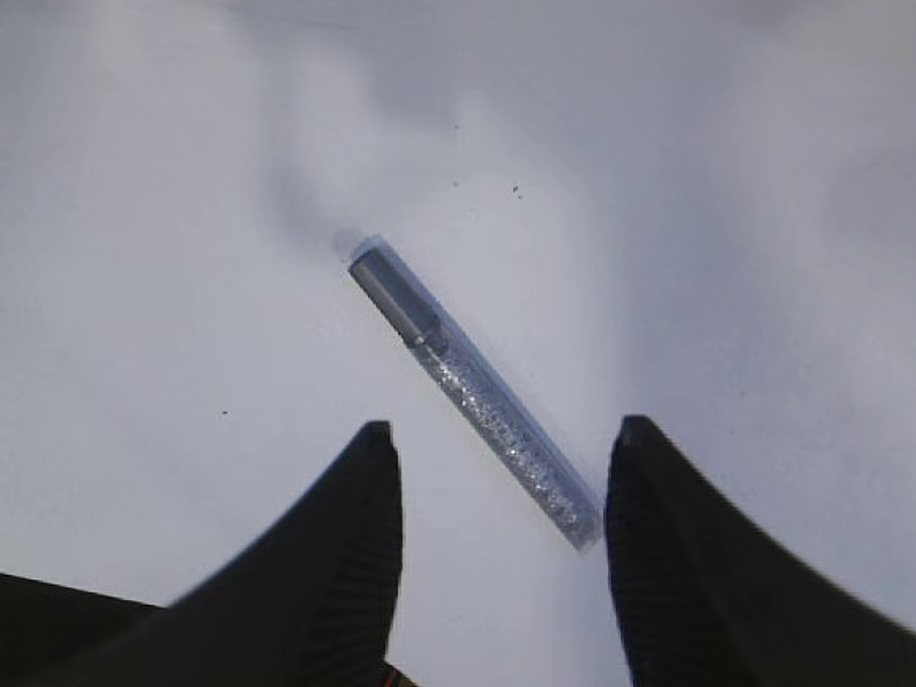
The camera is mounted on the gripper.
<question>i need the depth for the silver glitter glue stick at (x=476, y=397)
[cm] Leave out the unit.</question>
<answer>25.2</answer>
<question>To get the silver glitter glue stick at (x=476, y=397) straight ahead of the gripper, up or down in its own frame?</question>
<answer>down</answer>
